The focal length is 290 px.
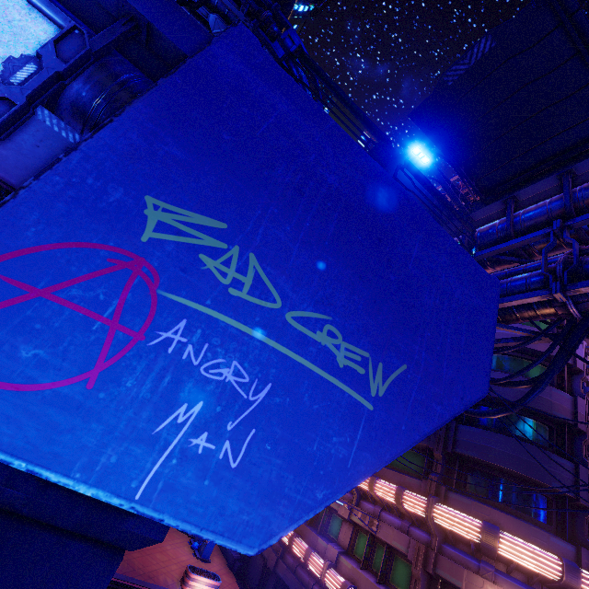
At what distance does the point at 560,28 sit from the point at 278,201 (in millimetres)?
8673

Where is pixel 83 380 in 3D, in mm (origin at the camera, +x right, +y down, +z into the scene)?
(-1939, 790, 2703)

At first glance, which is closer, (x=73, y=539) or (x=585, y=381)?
(x=73, y=539)

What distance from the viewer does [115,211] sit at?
3.17 m

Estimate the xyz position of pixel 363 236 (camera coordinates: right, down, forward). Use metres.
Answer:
(1.17, -0.97, 4.95)

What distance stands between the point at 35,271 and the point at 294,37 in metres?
15.3

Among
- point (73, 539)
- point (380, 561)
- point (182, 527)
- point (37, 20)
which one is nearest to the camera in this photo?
point (182, 527)

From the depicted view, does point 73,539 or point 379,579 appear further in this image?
point 379,579

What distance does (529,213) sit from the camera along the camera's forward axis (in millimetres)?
9281

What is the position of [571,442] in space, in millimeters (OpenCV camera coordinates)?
(12668, 6744, 13445)

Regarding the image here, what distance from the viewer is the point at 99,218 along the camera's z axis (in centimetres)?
308

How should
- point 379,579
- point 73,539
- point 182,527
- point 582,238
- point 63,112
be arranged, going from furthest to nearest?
point 379,579, point 582,238, point 73,539, point 63,112, point 182,527

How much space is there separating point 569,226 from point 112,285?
1042cm

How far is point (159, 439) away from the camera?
288 cm

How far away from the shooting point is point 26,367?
2537 mm

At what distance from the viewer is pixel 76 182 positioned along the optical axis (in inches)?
120

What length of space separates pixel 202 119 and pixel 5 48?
1.94 metres

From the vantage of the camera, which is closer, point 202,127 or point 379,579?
point 202,127

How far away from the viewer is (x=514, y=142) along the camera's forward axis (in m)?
9.20

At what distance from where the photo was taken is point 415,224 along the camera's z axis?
5746 millimetres

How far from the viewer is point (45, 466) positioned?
96.6 inches

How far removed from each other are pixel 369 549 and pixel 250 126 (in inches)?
759

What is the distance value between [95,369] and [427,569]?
1576 centimetres
